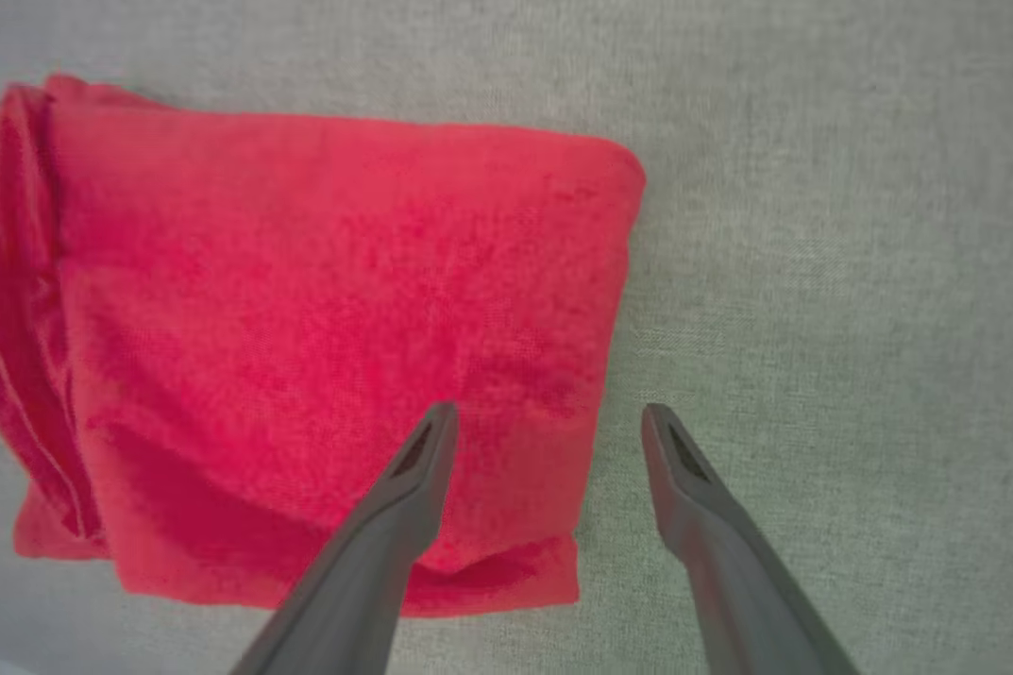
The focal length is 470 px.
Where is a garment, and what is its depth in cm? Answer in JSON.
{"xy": [239, 281], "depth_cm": 14.3}
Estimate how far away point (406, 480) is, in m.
0.083
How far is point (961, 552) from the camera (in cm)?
13.3
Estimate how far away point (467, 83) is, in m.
0.156
